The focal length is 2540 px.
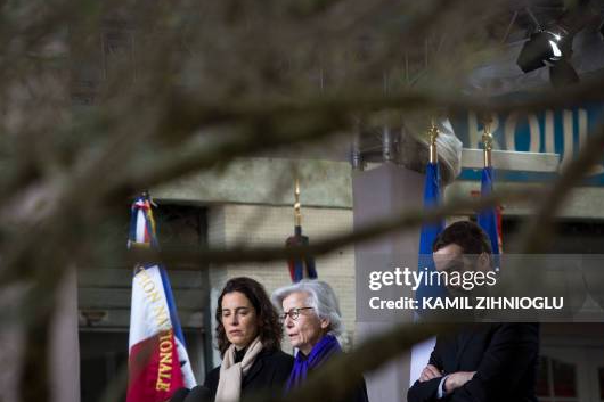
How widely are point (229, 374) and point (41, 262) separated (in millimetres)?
6823

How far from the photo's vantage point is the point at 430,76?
213 inches

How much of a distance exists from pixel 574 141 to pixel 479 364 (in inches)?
452

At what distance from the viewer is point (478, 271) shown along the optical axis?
372 inches

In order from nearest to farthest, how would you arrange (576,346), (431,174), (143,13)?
(143,13) < (431,174) < (576,346)

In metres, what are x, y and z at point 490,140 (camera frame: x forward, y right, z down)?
(14.62, 1.08, -0.35)

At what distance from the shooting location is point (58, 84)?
21.8 feet

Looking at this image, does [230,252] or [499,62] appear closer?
[230,252]

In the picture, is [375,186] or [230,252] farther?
[375,186]

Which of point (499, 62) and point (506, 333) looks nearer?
point (506, 333)

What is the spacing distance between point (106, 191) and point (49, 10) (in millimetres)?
1843

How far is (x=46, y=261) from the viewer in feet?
12.8

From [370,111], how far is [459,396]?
5097mm

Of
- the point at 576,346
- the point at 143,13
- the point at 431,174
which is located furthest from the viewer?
the point at 576,346

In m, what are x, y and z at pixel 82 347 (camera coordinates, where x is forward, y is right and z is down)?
(21.83, -1.88, 1.26)

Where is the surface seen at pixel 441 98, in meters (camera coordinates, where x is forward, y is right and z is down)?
(4.27, 0.23, -0.17)

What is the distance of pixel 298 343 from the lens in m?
10.5

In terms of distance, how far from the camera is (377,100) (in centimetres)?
423

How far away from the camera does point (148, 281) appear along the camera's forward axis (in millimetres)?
16010

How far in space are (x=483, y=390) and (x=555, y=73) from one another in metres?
6.56

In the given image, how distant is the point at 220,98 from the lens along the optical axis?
406 centimetres

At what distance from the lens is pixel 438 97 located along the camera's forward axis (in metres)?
4.27

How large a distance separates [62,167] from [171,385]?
11156 millimetres
